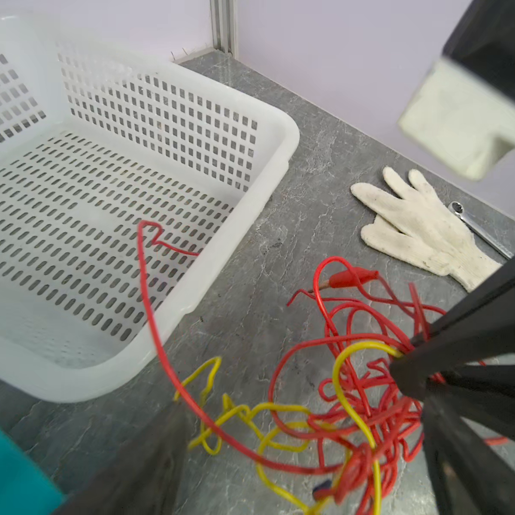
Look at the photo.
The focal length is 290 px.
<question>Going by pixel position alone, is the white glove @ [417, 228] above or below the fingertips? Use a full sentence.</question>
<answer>In the picture, the white glove @ [417, 228] is above the fingertips.</answer>
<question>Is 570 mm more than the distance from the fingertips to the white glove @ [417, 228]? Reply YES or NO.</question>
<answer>YES</answer>
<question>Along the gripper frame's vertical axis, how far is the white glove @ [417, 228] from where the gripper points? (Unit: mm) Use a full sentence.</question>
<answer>For the arm to point straight at the white glove @ [417, 228], its up/down shift in the gripper frame is 46 mm down.</answer>
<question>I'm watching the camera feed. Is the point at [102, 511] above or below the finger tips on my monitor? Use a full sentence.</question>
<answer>In the image, the point at [102, 511] is below the finger tips.</answer>
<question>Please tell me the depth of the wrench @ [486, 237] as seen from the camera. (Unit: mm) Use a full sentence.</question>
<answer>The wrench @ [486, 237] lies at roughly 378 mm from the camera.</answer>
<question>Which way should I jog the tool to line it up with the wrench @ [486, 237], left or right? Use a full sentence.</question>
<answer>Relative to the gripper, the wrench @ [486, 237] is on the right.</answer>
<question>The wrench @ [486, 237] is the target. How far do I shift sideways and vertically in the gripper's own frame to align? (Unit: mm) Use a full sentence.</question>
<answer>In the gripper's own frame, pointing the fingers straight at the wrench @ [486, 237] calls for a shift of 248 mm right and 64 mm down.</answer>
